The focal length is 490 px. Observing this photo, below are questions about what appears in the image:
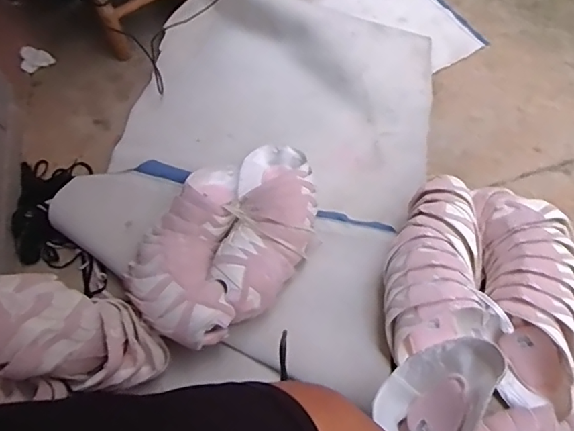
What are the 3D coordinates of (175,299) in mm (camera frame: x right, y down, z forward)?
(-185, 139, 809)

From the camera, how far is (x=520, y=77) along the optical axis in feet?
4.270

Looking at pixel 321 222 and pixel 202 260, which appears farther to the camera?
pixel 321 222

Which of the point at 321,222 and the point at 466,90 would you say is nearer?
the point at 321,222

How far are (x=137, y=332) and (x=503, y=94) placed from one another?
106.0 centimetres

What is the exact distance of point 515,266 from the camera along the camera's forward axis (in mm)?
859

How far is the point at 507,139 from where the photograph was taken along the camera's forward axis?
1.184 metres

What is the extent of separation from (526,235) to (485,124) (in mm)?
429

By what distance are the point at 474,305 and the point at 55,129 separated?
3.603 feet

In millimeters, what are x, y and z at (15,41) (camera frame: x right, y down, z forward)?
(-821, -523, 1476)

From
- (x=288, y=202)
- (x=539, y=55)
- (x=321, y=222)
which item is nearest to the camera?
(x=288, y=202)

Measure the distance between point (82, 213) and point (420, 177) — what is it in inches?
30.27

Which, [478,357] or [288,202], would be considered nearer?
[478,357]

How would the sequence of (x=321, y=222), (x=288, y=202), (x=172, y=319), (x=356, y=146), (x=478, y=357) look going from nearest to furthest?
(x=478, y=357) < (x=172, y=319) < (x=288, y=202) < (x=321, y=222) < (x=356, y=146)

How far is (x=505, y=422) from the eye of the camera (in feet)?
2.365

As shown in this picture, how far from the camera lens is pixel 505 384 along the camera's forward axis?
2.854 ft

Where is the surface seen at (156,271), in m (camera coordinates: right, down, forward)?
(-0.227, 0.098, 0.852)

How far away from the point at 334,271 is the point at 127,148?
626 mm

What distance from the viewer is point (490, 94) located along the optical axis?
1.273m

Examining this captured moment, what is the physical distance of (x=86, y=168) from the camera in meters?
1.230

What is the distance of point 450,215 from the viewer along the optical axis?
3.047ft

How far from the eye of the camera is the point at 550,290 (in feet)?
2.688

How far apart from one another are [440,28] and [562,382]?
0.998 m
